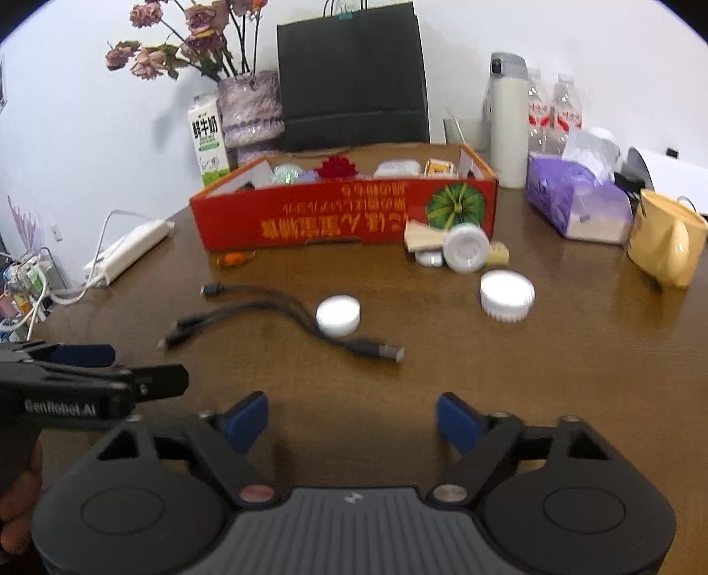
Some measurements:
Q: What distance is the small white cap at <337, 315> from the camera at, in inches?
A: approx. 8.9 in
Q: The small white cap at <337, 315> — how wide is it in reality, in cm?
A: approx. 3.2 cm
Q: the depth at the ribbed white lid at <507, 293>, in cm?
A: approx. 21.8 cm
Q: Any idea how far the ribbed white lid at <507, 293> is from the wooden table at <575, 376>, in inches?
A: approx. 3.1 in
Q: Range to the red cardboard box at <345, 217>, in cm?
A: approx. 31.5 cm
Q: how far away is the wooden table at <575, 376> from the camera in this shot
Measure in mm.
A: approx. 172 mm
